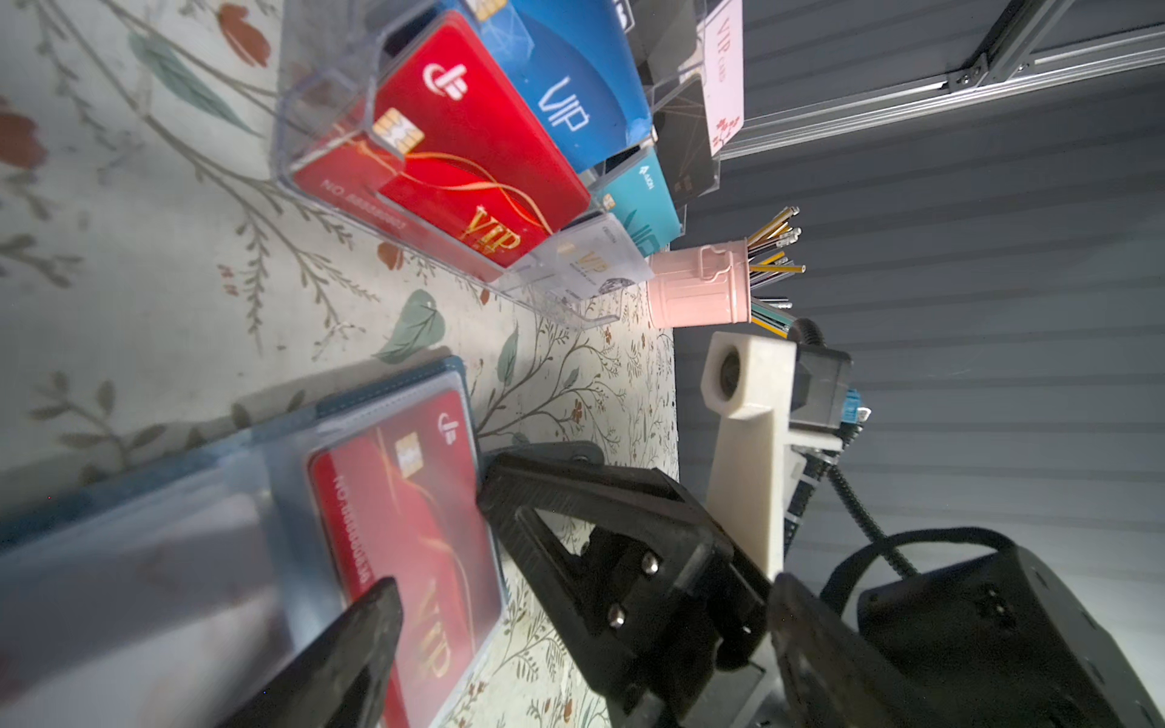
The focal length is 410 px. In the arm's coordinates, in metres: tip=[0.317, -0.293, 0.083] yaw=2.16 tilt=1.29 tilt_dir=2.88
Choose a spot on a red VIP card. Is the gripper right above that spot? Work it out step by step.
Red VIP card: at (394, 481)
Spot straight below the gripper: (356, 574)
Offset right in the picture ≈ -0.003 m
Offset up in the picture ≈ 0.025 m
Picture right, in the arm's axes = (cos(yaw), sin(yaw)) = (cos(2.16), sin(2.16)) = (-0.556, 0.831)
Picture up, in the arm's axes = (-sin(yaw), cos(yaw)) = (-0.831, -0.556)
Move = offset right × picture right + offset up × picture up = -0.003 × (-0.556, 0.831) + 0.025 × (-0.831, -0.556) = (-0.019, -0.016) m
New position = tip + move = (0.317, -0.293) + (-0.019, -0.016) = (0.298, -0.309) m
Distance to move = √((-0.019)² + (-0.016)²) = 0.025 m
Lined up (within 0.02 m)? 0.025 ≥ 0.02, so no
